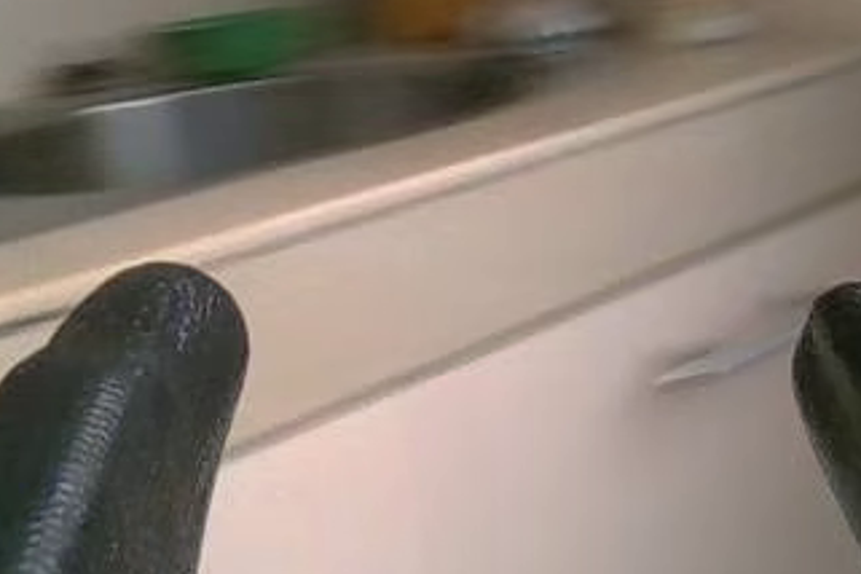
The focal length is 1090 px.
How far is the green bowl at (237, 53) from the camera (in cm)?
89.5
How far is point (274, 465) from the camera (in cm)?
42.7
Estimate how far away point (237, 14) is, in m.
1.033
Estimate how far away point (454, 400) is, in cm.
48.3
